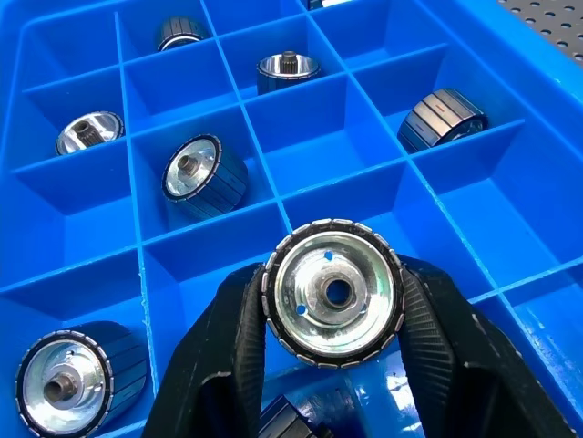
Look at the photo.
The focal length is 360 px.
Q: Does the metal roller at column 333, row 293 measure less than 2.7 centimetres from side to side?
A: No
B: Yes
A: A
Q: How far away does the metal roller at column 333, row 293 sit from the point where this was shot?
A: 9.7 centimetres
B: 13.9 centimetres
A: A
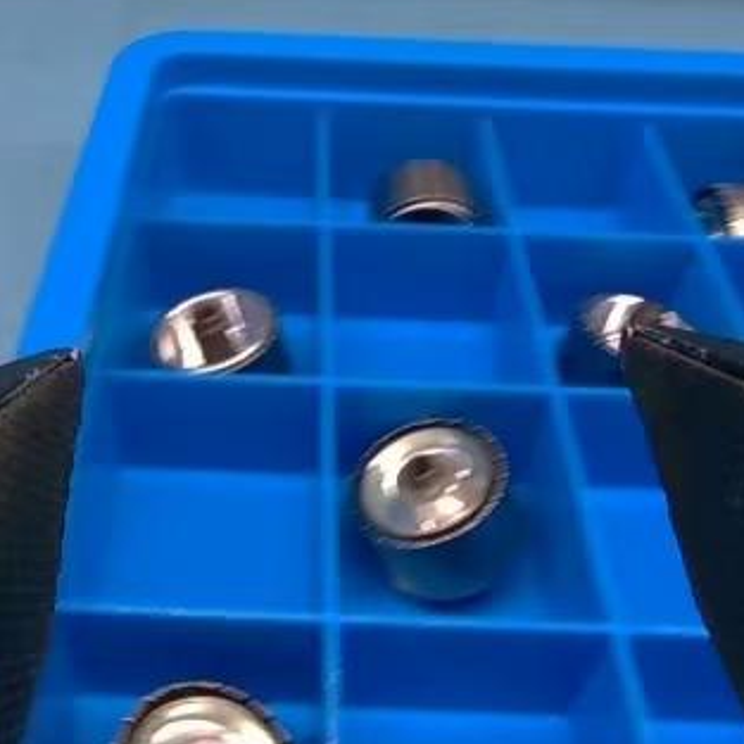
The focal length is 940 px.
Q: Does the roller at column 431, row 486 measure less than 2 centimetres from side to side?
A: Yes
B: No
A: B
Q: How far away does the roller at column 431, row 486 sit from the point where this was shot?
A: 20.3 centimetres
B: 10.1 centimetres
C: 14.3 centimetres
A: A
